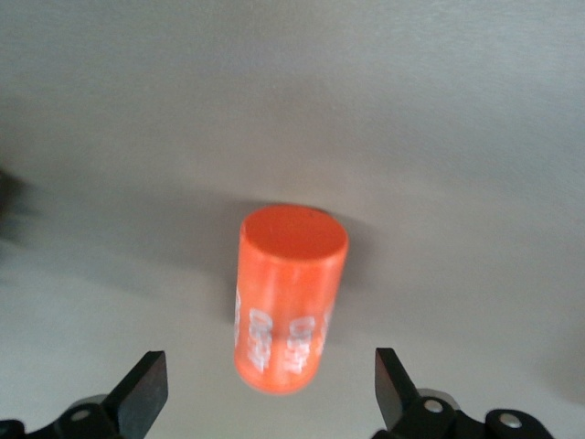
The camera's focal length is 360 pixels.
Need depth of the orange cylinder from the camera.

About 14.4 centimeters.

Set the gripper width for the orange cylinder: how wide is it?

About 4.3 centimeters.

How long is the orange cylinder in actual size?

About 9.2 centimeters.

